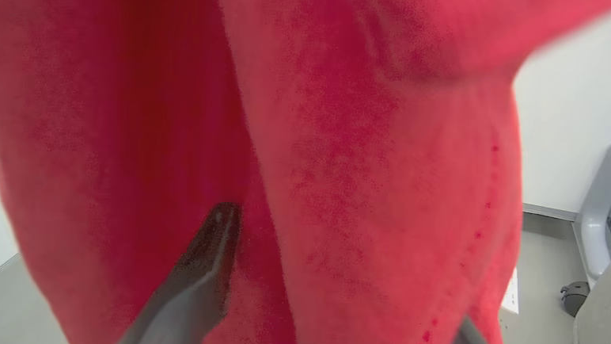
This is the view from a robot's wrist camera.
<question>Which lies at a shorter distance from the camera: the point at (600, 299) or the point at (551, 116)?
a) the point at (600, 299)
b) the point at (551, 116)</question>
<answer>a)</answer>
<question>Can you estimate how far the point at (547, 159) is from the point at (588, 269)?
a) 3.7 in
b) 5.4 in
c) 7.7 in</question>
<answer>c)</answer>
<question>Which one is deeper in the image, the point at (581, 53) or the point at (575, 205)?
a) the point at (581, 53)
b) the point at (575, 205)</question>
<answer>b)</answer>
<question>What depth does the camera see the point at (588, 269) at?
a) 25.3 in
b) 3.2 in
c) 12.7 in
d) 6.4 in</question>
<answer>a)</answer>
